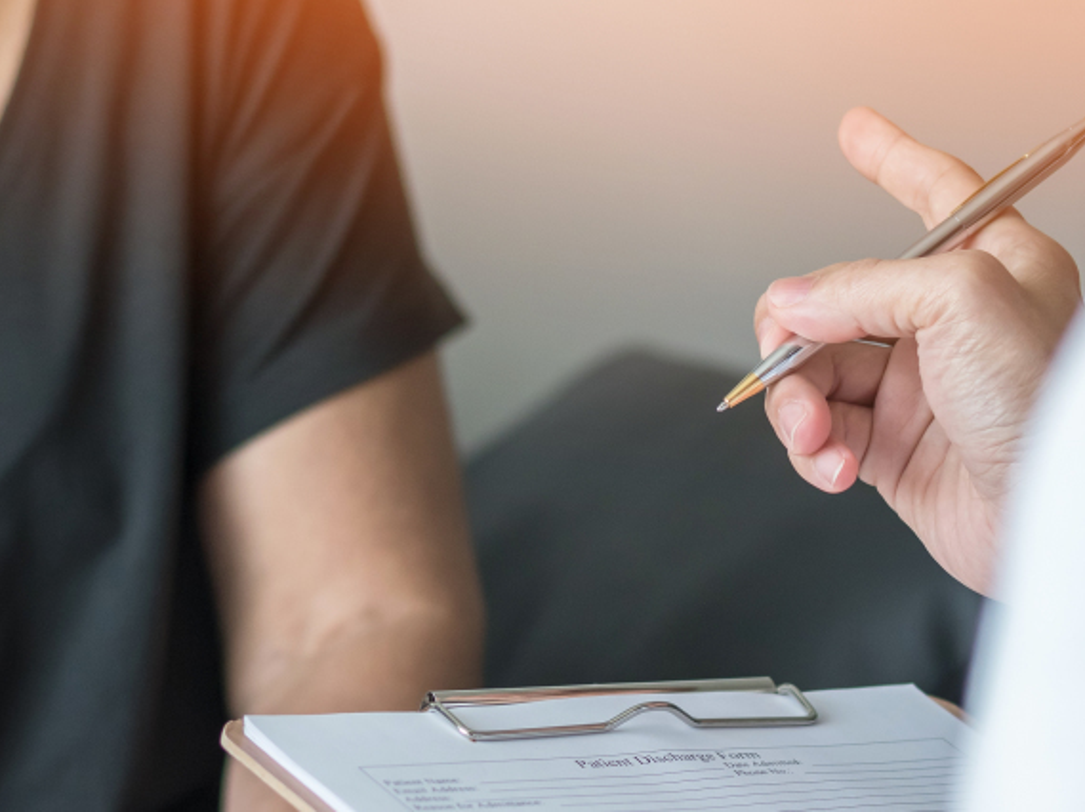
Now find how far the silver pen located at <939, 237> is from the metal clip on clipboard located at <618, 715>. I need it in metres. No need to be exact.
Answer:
About 0.17 m.
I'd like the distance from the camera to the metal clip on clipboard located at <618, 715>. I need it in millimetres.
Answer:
About 589 mm.
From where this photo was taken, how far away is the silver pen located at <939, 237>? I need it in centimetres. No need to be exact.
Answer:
About 63 cm.
